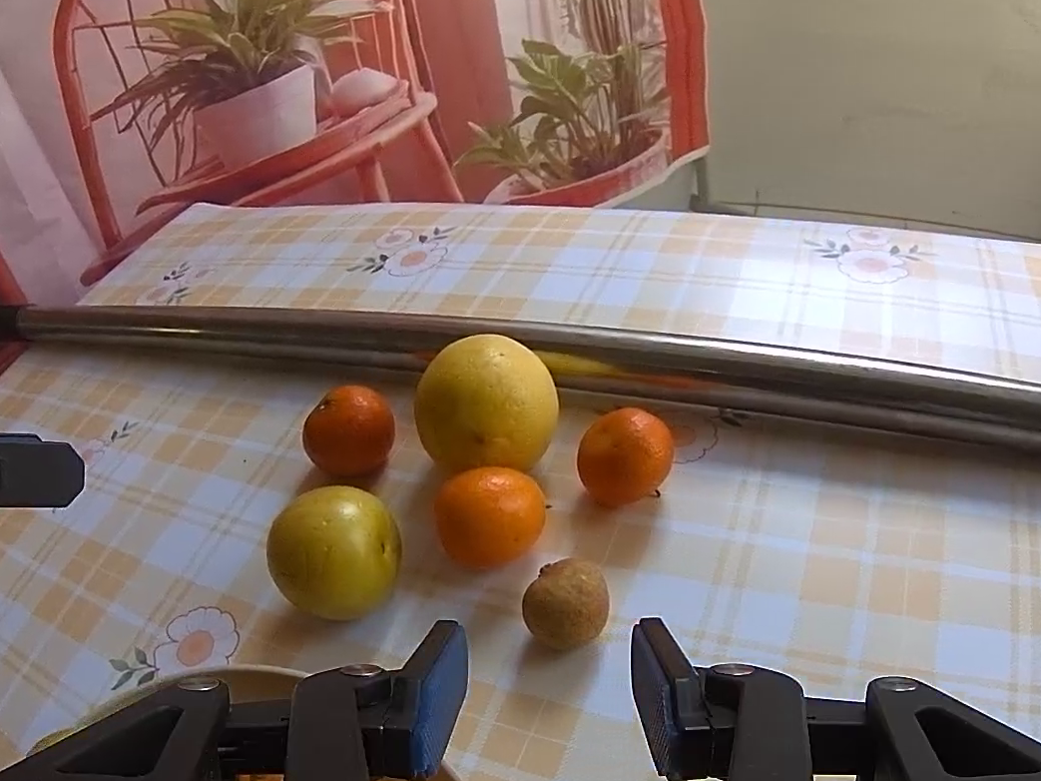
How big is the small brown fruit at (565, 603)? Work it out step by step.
True size ≈ 2.8 cm
Edge pixels: (523, 616), (608, 591)
Size in the image = √((608 − 523)² + (616 − 591)²) = 89 px
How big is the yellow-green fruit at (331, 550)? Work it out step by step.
True size ≈ 4.7 cm
Edge pixels: (267, 536), (399, 566)
Size in the image = √((399 − 267)² + (566 − 536)²) = 135 px
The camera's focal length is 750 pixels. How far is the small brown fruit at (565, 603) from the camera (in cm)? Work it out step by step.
Distance = focal length × true size ÷ size in the image = 750 × 2.8 ÷ 89 = 23.6 cm
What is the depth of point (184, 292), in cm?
48.1
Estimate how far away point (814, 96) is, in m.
1.143
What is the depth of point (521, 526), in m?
0.252
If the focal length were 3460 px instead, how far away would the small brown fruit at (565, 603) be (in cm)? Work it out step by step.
Distance = focal length × true size ÷ size in the image = 3460 × 2.8 ÷ 89 = 108.9 cm
